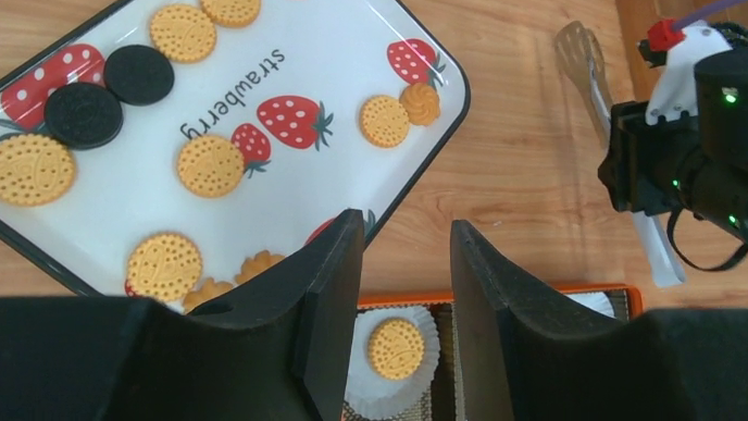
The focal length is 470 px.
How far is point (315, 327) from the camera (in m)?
0.074
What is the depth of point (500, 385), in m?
0.062
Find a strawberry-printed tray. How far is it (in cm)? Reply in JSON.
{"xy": [335, 48], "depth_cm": 43.0}
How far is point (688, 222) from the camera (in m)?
0.615
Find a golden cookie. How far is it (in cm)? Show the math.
Location: (27, 170)
Opposite edges: (29, 134), (29, 206)
Size in pixels = 206 - 134 = 72 px
Actual size: about 4.8 cm
Distance from the camera = focal length * actual size / size in pixels = 470 * 4.8 / 72 = 31.3 cm
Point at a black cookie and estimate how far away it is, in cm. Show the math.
Location: (137, 67)
Opposite edges: (138, 45), (138, 104)
Size in pixels = 104 - 45 = 59 px
Actual size: about 4.5 cm
Distance from the camera = focal length * actual size / size in pixels = 470 * 4.5 / 59 = 35.8 cm
